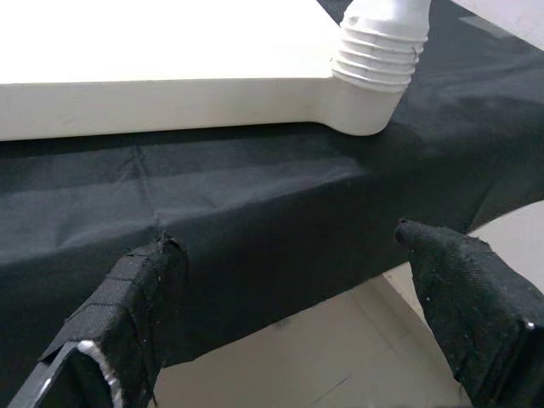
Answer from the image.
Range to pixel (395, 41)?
about 210 mm
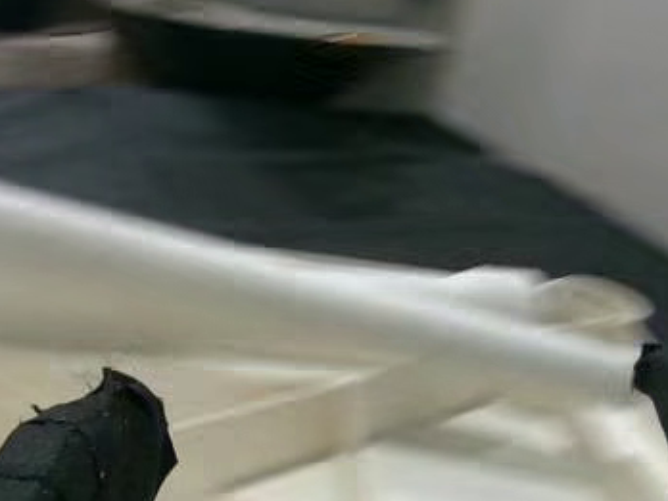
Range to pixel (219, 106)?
about 831 mm
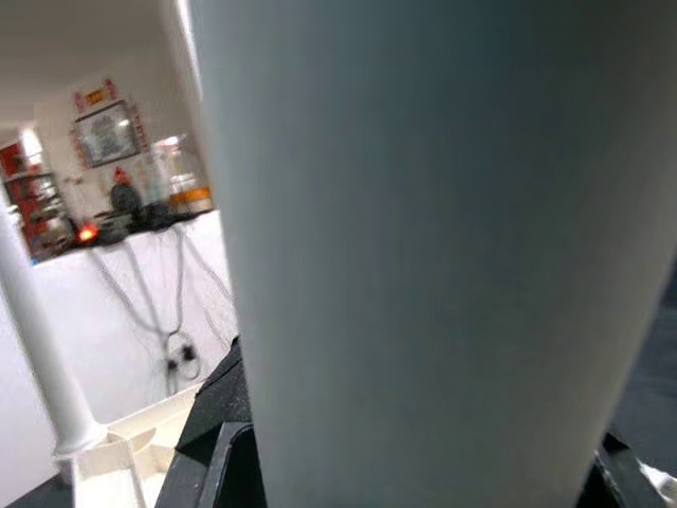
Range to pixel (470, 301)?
about 47 mm
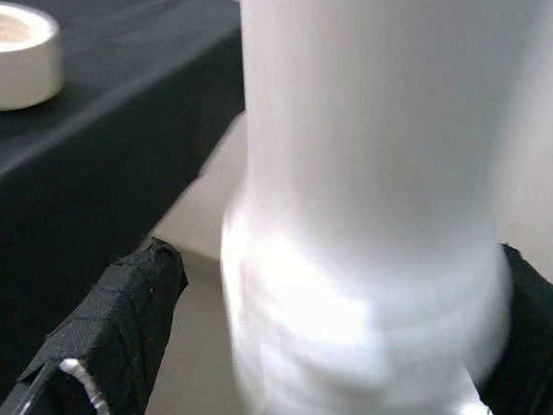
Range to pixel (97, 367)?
about 61 mm
